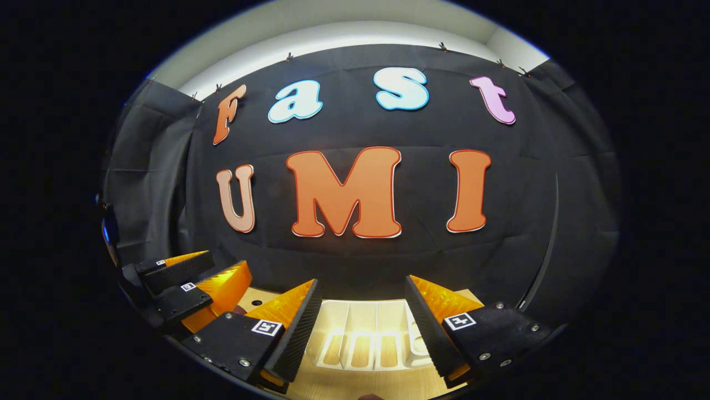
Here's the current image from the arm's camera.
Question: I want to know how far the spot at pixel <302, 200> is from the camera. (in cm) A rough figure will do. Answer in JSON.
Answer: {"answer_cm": 55}

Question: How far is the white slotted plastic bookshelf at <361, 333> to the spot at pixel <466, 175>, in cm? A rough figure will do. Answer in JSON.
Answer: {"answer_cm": 69}

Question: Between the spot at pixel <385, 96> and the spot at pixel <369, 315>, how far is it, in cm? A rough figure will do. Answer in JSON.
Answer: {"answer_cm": 80}

